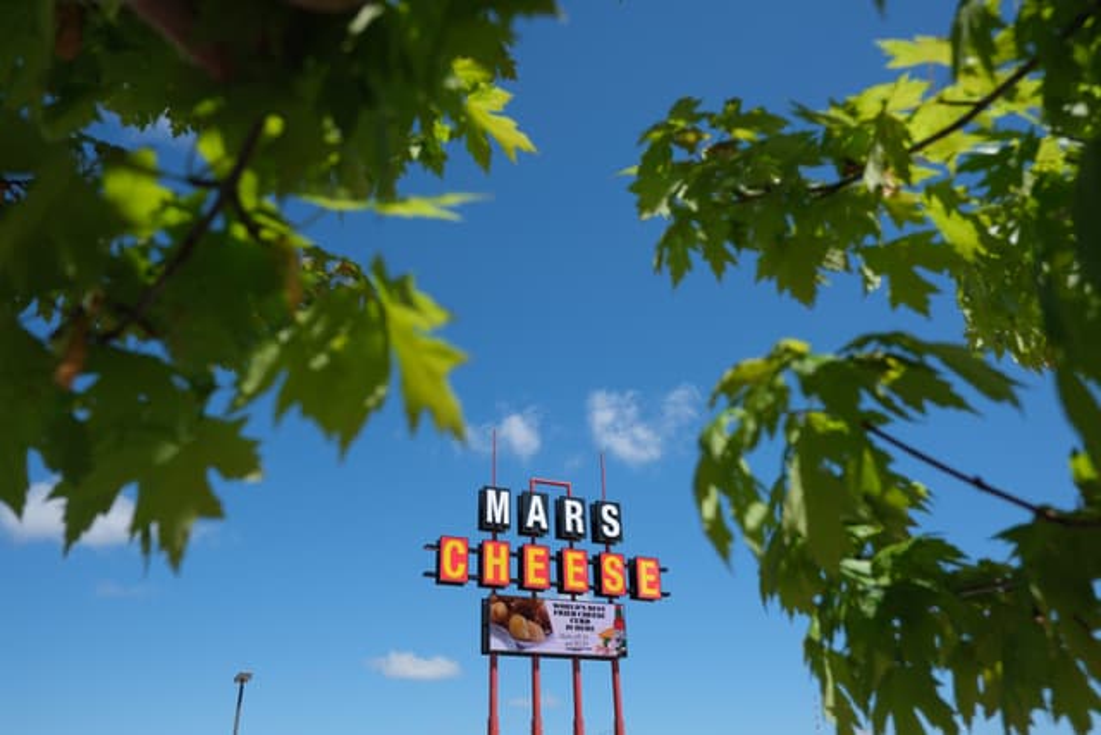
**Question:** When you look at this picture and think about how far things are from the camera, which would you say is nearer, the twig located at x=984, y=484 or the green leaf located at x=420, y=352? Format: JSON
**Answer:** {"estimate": "green leaf"}

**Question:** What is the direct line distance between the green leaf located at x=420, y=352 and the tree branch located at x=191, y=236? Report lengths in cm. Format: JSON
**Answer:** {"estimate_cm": 16.0}

